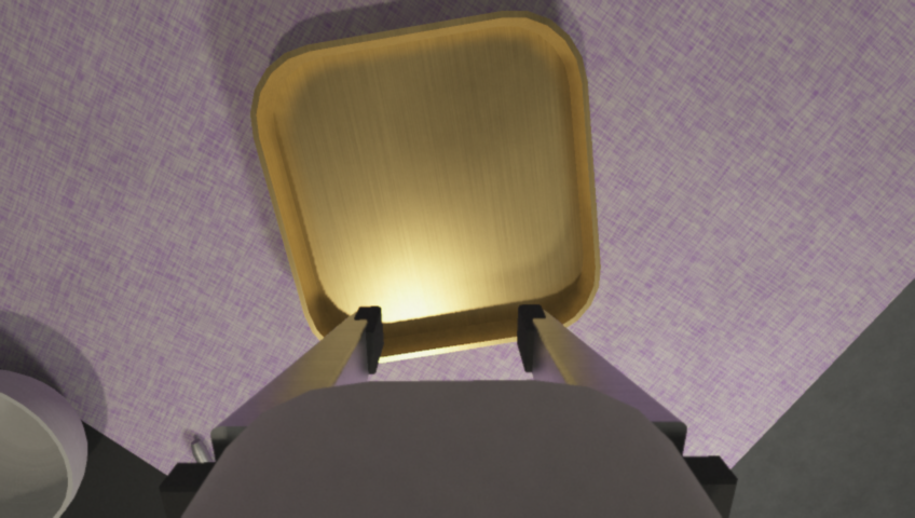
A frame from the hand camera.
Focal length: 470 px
the plug left or right of hand = left
TCP correction for the tray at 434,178 = 1.0cm to the left; 1.7cm up
gripper-frame offset to the bowl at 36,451 = 31.9cm to the left; 19.0cm down; 17.2cm forward
the plug depth along approach from the gripper tips = 16.9cm
tool-frame move to the surface at 69,159 = 24.3cm to the left; 3.0cm up; 18.0cm forward
